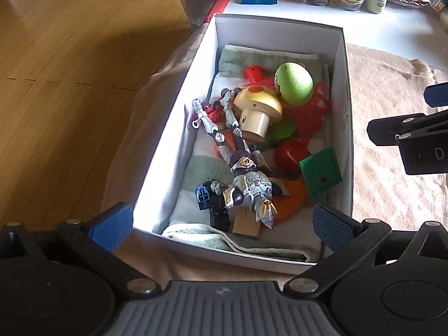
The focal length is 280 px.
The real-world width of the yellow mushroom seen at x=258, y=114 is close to 5.5 centimeters.
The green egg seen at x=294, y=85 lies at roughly 31.5 centimeters from the camera.
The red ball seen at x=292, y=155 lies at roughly 32.6 centimeters from the camera.
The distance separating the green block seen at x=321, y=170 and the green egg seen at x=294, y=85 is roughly 10.6 centimeters.
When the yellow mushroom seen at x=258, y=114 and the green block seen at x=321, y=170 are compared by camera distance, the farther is the yellow mushroom.
